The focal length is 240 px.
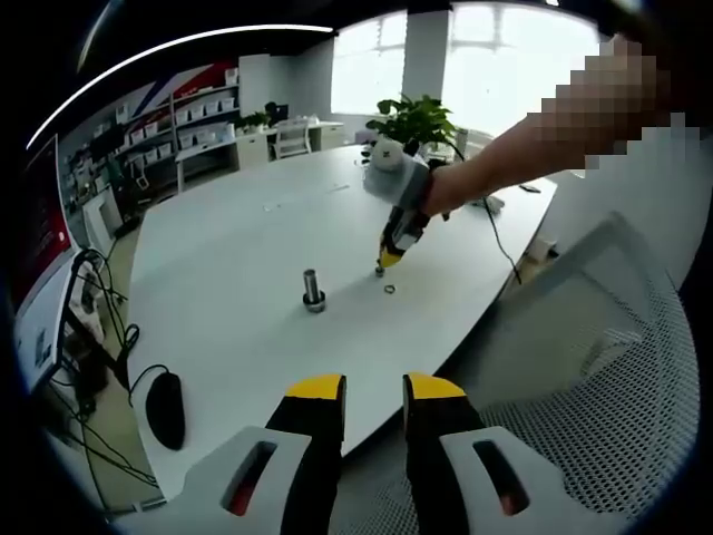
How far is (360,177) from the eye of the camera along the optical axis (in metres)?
0.865

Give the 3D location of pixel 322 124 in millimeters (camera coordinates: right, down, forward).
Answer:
(-723, -2201, 3023)

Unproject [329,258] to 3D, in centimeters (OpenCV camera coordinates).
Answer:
(-8.1, -2.4, 45.9)

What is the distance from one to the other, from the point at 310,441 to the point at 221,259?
50.4cm

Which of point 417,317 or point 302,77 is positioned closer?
point 417,317

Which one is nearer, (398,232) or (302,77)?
(398,232)

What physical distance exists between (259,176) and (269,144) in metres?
2.515

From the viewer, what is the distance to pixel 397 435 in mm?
223

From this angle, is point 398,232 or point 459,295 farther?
point 459,295

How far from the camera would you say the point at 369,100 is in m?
3.264

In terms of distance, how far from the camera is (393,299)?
0.382 m

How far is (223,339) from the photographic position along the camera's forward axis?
29.7 centimetres

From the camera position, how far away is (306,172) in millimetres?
918

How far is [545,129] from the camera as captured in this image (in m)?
0.181

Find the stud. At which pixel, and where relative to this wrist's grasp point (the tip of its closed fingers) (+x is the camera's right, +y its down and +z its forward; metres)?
[313, 290], offset (-0.080, -0.022, 0.210)

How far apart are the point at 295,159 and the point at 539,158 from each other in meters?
1.175

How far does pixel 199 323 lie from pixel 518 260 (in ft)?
2.214

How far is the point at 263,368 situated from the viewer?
0.272 meters
